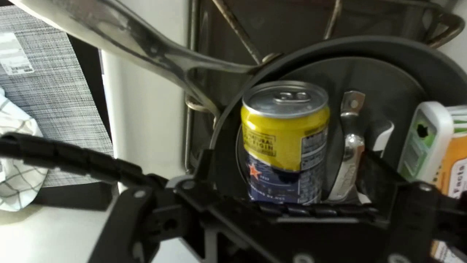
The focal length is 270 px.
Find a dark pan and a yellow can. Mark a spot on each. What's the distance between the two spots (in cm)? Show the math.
Dark pan: pixel (382, 45), depth ≈ 16.9 cm
Yellow can: pixel (286, 140), depth ≈ 15.6 cm
Gap in the image plane ≈ 8.6 cm
Depth gap = 16.9 − 15.6 = 1.3 cm
Total distance = √(gap in the image plane² + depth gap²) = √(8.6² + 1.3²) = 8.7 cm
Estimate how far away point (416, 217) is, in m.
0.089
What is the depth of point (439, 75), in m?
0.179
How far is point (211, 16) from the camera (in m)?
0.232
